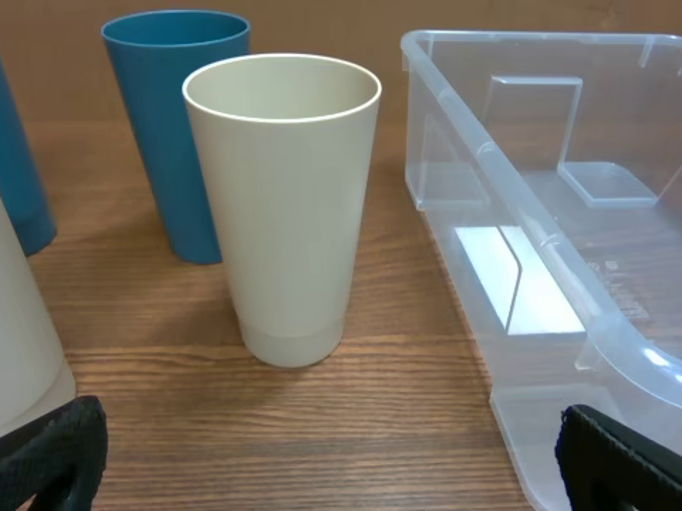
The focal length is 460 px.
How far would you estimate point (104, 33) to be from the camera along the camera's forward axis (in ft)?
0.896

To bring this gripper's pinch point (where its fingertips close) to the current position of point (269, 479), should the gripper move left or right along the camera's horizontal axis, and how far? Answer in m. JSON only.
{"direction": "left", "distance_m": 0.035}

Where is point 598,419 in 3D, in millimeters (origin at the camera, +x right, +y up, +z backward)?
(47, -30, -84)

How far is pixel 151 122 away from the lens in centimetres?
28.7

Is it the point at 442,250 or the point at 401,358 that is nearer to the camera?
the point at 401,358

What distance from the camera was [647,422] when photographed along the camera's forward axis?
6.15 inches

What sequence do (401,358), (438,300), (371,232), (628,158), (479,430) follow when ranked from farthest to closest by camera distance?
(628,158) > (371,232) > (438,300) > (401,358) > (479,430)

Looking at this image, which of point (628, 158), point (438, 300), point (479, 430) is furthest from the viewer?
point (628, 158)

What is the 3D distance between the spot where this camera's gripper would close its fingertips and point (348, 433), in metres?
0.174

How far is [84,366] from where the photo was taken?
28.4 cm

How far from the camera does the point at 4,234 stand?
0.192 m

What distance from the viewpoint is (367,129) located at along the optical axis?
20.4 centimetres

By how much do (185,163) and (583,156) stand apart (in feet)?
1.363

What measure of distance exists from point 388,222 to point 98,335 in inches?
9.82

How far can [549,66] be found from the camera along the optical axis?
43.5 centimetres

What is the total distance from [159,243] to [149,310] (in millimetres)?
79

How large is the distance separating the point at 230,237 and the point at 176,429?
11.4cm

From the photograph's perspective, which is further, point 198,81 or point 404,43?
point 404,43

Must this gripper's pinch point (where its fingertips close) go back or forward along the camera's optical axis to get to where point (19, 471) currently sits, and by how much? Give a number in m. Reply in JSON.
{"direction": "back", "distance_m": 0.026}

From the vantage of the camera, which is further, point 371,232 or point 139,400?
point 371,232

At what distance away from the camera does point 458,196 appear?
12.41 inches

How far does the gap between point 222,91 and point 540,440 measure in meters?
0.236

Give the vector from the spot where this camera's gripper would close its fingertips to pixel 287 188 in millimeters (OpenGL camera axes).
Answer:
(-21, 63, -104)

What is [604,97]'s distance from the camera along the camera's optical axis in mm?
458

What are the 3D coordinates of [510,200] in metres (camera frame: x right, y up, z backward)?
(0.076, 0.025, -0.208)

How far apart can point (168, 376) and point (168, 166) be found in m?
0.137

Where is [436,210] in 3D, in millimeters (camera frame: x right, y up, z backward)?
(78, 37, -379)
